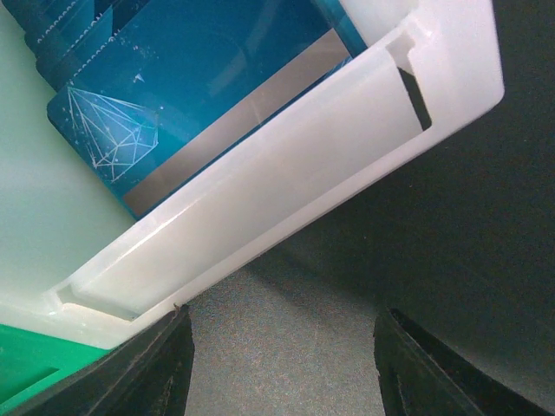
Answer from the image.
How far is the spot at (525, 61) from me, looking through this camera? Approximately 9.2 cm.
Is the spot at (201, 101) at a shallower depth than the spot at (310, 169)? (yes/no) no
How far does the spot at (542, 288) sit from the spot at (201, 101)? approx 11.1 cm
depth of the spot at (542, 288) Looks like 9.4 cm.
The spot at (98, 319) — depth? Maybe 8.8 cm.
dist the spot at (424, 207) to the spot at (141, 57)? The distance is about 9.7 cm.
